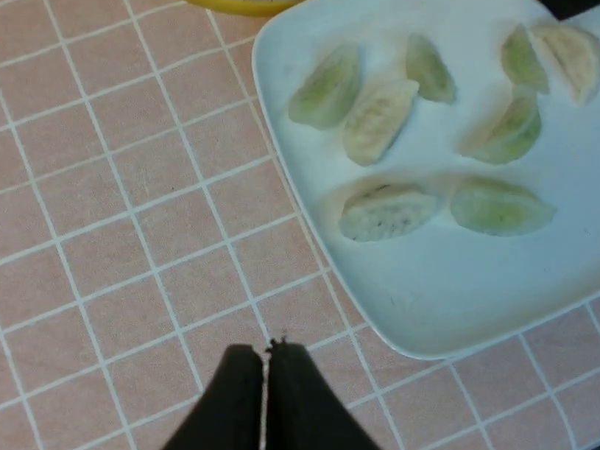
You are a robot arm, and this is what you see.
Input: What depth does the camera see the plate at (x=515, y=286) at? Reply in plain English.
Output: The distance from the camera to the plate at (x=515, y=286) is 41.8 cm.
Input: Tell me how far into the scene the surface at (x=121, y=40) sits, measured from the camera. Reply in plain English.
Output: The distance between the lens and the surface at (x=121, y=40) is 42.1 cm.
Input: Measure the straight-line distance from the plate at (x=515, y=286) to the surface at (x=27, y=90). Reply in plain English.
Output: Straight-line distance, the plate at (x=515, y=286) to the surface at (x=27, y=90): 32.6 cm.
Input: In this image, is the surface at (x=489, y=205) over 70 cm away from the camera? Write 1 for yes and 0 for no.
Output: 0
